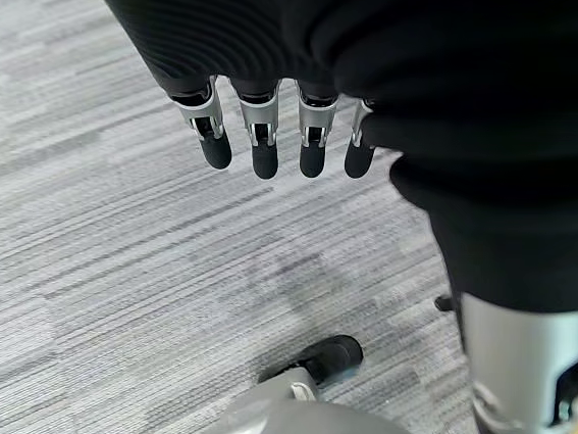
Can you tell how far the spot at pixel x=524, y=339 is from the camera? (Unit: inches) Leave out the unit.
2.6

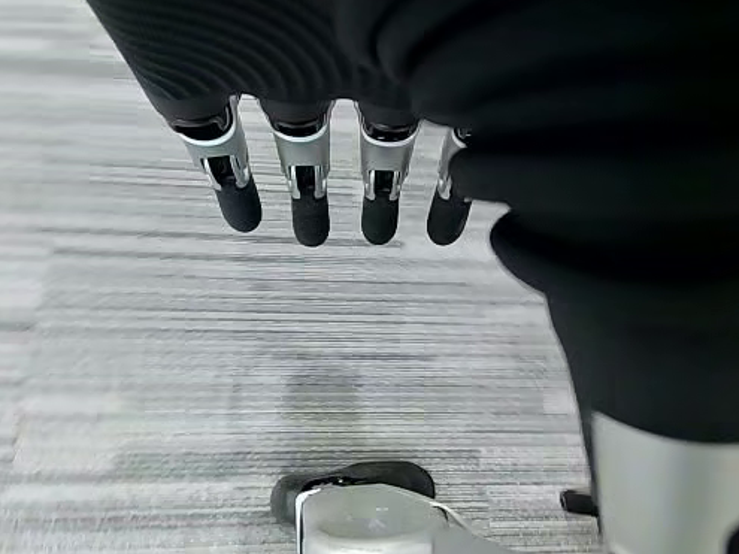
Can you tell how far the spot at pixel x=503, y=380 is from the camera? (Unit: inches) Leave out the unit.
22.6

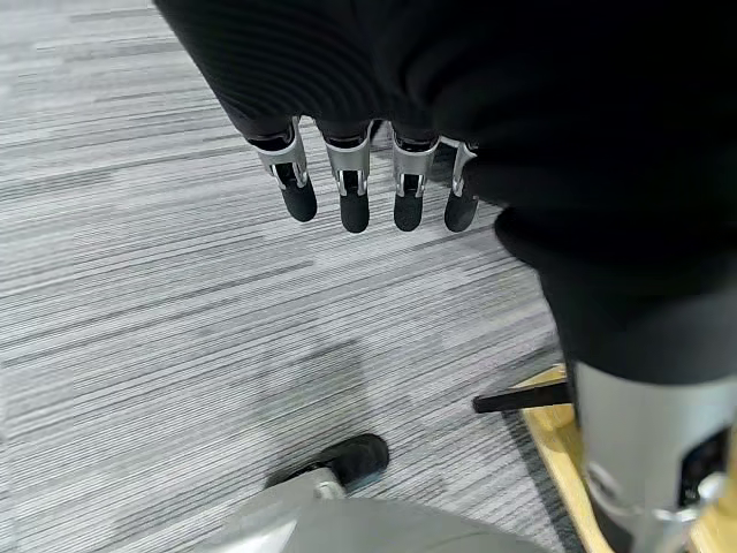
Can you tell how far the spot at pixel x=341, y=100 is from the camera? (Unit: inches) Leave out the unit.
3.0

